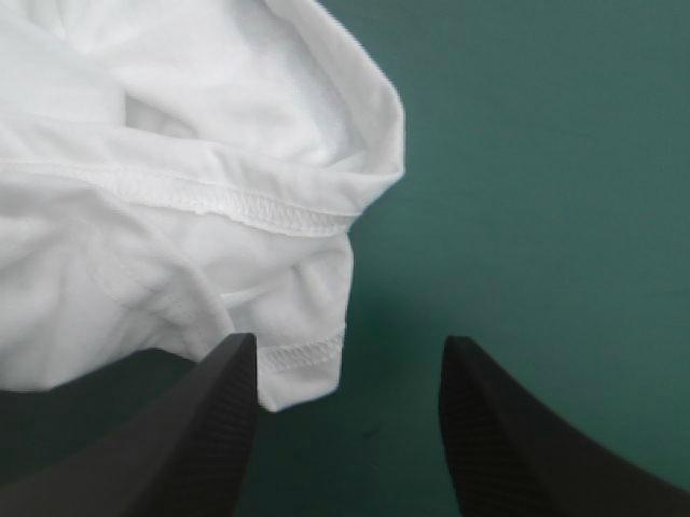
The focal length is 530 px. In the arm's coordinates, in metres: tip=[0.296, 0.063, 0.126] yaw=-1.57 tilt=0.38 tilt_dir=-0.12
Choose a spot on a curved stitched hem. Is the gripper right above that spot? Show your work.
Curved stitched hem: pixel (274, 360)
Going straight down, the gripper lands at: (341, 341)
Gap right in the picture ~ -0.020 m
Gap up in the picture ~ -0.006 m
Picture right, in the arm's axes = (cos(yaw), sin(yaw)) = (cos(-1.57), sin(-1.57)) = (0.001, -1.000)
Picture up, in the arm's axes = (-sin(yaw), cos(yaw)) = (1.000, 0.001)
Move = gap right * picture right + gap up * picture up = -0.020 * (0.001, -1.000) + (-0.006) * (1.000, 0.001) = (-0.006, 0.020) m
Target = tip + move = (0.296, 0.063) + (-0.006, 0.020) = (0.290, 0.083) m
Distance to move = sqrt((-0.006)**2 + 0.020**2) = 0.021 m
Lined up (within 0.02 m)? 0.021 >= 0.02, so no
